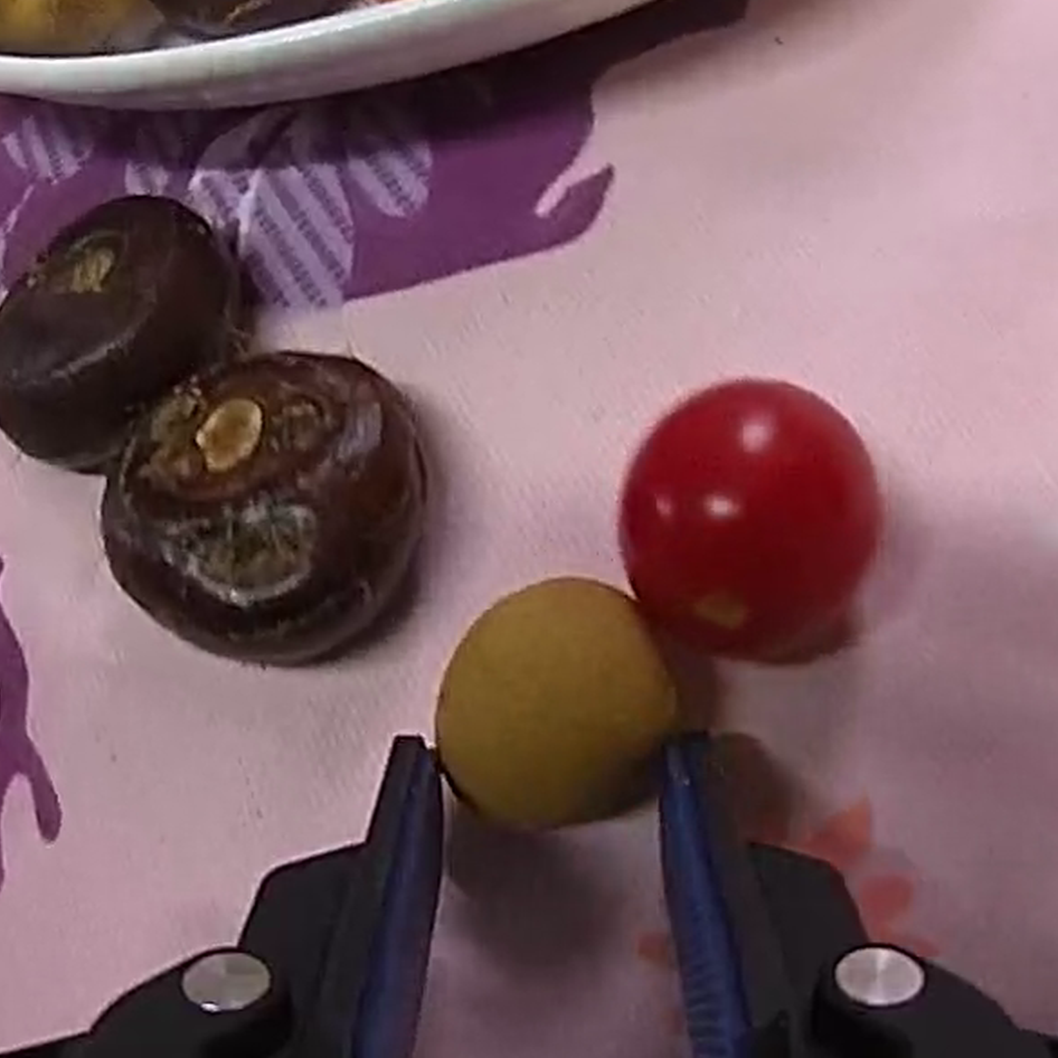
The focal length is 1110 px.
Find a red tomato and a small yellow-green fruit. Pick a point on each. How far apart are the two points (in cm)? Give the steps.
Red tomato: pixel (755, 494), depth: about 11.6 cm
Small yellow-green fruit: pixel (554, 691), depth: about 11.6 cm
Gap in the image plane: about 3.0 cm
Depth gap = 11.6 - 11.6 = 0.0 cm
Straight-line distance = sqrt(gap in the image plane^2 + depth gap^2) = sqrt(3.0^2 + 0.0^2) = 3.0 cm
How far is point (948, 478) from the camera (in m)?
0.135
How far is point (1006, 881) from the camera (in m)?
0.114
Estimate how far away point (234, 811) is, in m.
0.137
